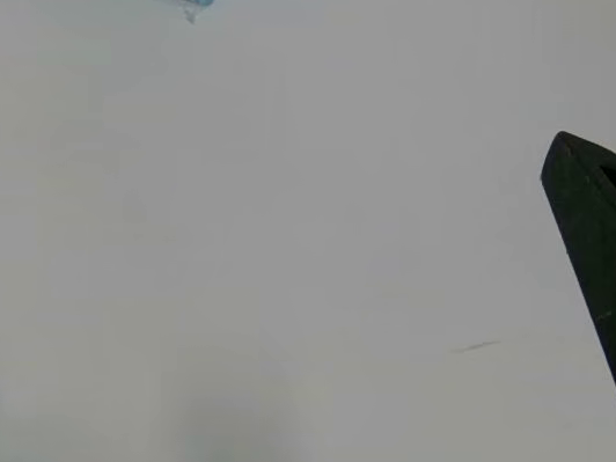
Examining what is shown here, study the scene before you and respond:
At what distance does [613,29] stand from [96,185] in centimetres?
35.5

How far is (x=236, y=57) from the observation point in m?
0.42

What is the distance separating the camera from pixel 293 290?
1.041ft

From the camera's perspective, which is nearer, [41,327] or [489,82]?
[41,327]

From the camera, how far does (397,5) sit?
1.586 feet

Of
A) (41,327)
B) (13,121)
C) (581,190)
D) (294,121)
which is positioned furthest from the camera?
(294,121)

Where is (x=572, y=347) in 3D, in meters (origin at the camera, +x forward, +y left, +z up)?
(0.326, -0.105, -0.047)

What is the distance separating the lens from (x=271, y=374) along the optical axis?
0.29 meters

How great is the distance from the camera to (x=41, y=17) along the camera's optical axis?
0.41 meters

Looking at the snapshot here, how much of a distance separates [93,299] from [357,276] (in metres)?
0.11

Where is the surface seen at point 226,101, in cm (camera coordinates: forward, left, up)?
(39.0, 4.4, 6.8)

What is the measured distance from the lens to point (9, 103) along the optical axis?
36.0cm

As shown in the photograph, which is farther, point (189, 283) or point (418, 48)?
point (418, 48)

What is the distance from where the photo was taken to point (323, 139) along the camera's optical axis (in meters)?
0.38

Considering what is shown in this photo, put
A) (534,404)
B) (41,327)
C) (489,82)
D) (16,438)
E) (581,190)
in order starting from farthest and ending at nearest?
(489,82) → (534,404) → (41,327) → (16,438) → (581,190)

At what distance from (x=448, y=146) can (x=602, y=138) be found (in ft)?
0.29

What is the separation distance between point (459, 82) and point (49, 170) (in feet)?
0.77

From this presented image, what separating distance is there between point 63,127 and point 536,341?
0.767 feet

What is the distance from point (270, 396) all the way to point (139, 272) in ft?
0.24

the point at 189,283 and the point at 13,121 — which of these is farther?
the point at 13,121

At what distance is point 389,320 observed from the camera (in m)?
0.32

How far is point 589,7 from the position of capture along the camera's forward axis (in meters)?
0.52

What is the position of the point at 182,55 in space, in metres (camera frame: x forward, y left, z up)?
(0.411, 0.071, 0.099)
